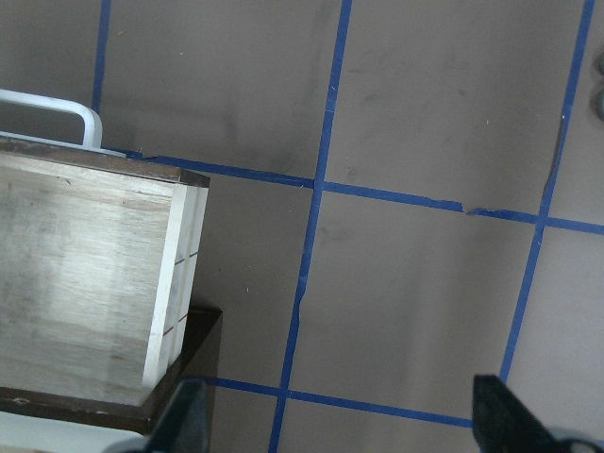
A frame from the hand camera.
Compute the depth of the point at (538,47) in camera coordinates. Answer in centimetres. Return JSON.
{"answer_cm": 44.0}
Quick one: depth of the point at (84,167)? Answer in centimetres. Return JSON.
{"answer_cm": 29.5}
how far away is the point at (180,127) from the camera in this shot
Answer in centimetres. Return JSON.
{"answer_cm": 46.2}
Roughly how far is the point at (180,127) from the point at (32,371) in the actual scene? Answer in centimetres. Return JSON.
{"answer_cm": 26.4}
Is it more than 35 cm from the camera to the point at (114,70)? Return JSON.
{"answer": true}
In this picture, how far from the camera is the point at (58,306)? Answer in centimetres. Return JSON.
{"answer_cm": 36.0}
